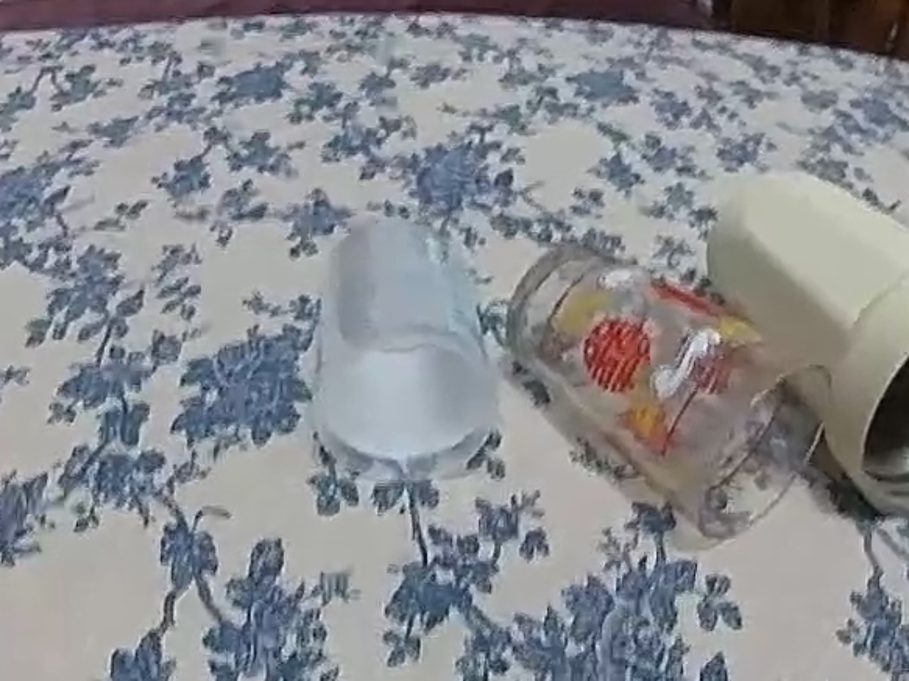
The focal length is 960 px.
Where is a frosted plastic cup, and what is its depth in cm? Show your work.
Location: (407, 381)
Opposite edges: (405, 220), (405, 479)
Span in pixels = 479 - 220 = 259 px
Real span ≈ 9.2 cm
Distance = focal length × real span / span in pixels = 960 × 9.2 / 259 = 34.1 cm
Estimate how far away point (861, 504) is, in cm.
31.1
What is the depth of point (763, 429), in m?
0.317
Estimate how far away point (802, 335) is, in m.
0.309
